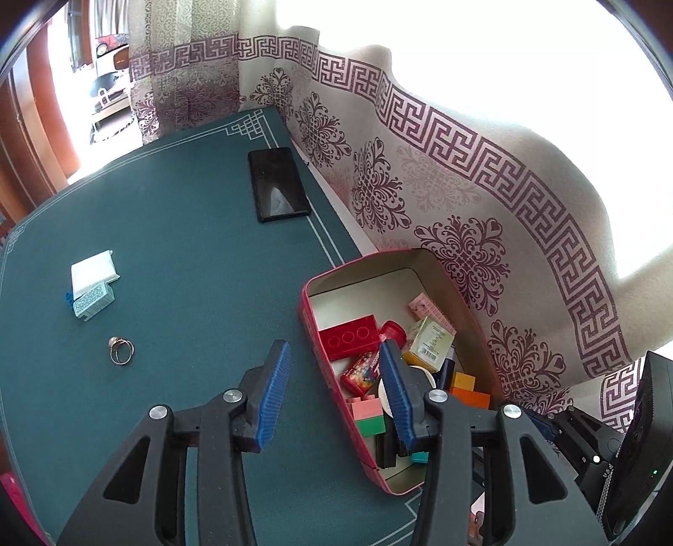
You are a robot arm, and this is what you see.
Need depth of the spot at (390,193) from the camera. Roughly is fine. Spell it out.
twenty-eight centimetres

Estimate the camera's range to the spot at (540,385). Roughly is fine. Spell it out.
eighteen centimetres

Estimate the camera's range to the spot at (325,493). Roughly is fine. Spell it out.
twenty-one centimetres

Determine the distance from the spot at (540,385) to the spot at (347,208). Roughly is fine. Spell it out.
thirty-six centimetres

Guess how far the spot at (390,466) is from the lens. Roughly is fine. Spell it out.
twenty-two centimetres

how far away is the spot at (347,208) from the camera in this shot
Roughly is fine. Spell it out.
thirty-nine centimetres

